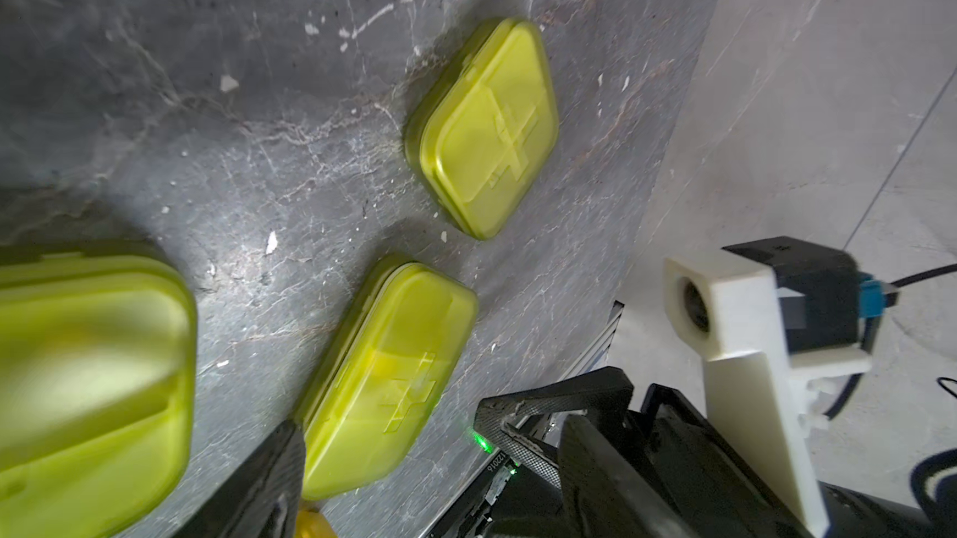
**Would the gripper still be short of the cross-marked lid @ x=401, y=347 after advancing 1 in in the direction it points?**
yes

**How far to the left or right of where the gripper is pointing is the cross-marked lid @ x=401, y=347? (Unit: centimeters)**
1.2 cm left

